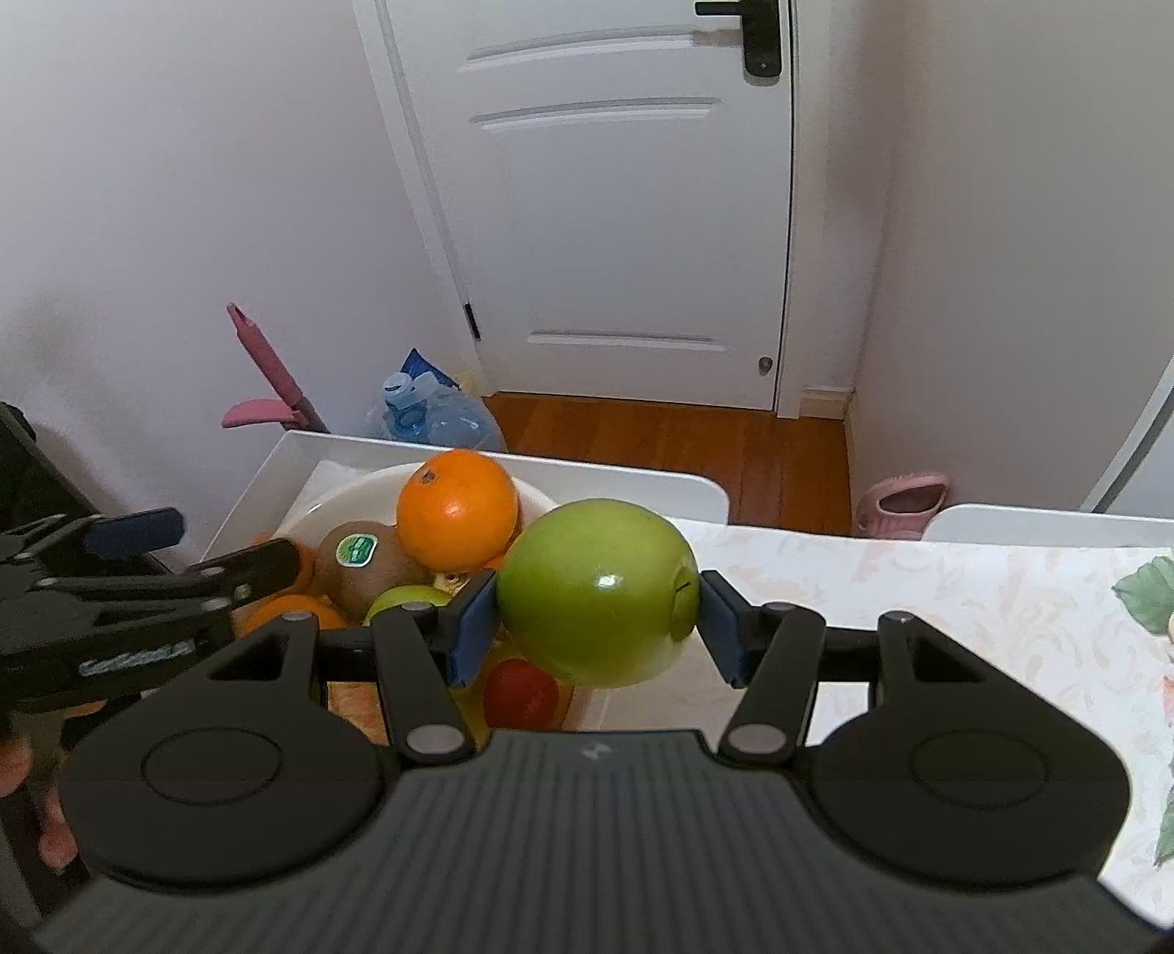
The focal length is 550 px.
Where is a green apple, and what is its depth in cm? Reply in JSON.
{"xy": [596, 584], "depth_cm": 11.2}
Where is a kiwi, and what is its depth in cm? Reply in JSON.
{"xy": [360, 558], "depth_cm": 23.2}
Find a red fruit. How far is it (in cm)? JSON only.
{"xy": [519, 693], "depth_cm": 19.6}
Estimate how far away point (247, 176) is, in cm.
65.5
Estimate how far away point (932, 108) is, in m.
0.544
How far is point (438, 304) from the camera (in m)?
1.279
